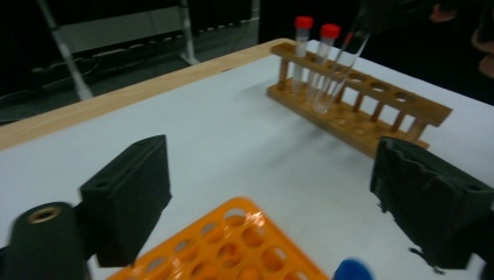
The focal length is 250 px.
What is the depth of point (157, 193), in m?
0.084
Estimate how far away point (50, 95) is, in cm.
156.3
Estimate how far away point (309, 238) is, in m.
0.247
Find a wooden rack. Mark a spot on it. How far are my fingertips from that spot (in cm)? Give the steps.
Where the fingertips would meet: pixel (268, 157), depth: about 11.4 cm
Wooden rack: pixel (359, 127), depth: about 35.5 cm
Ahead = object depth - fingertip depth = 35.5 - 11.4 = 24.1 cm
Right of the fingertips: about 14.8 cm
Down from the fingertips: about -2.5 cm
Straight-line distance = sqrt(ahead^2 + right^2 + down^2) = sqrt(24.1^2 + 14.8^2 + (-2.5)^2) = 28.4 cm
